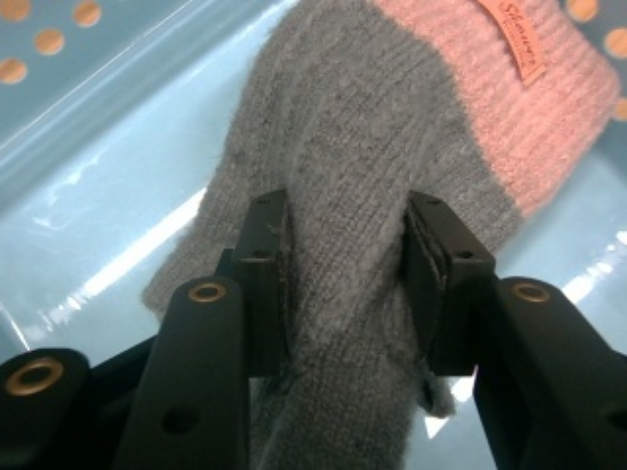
When point [106, 345] and point [257, 267] are compared by camera distance, the farther is point [106, 345].
The segment joining point [624, 241] and point [257, 267] has a length of 5 inches.
From the look of it, point [624, 241] is 6 inches from the camera.
The estimated depth of point [439, 451] from the camera is 5 inches.
In camera coordinates, point [626, 320] has a depth of 6 inches.
The camera sees point [36, 192] at a depth of 6 inches.
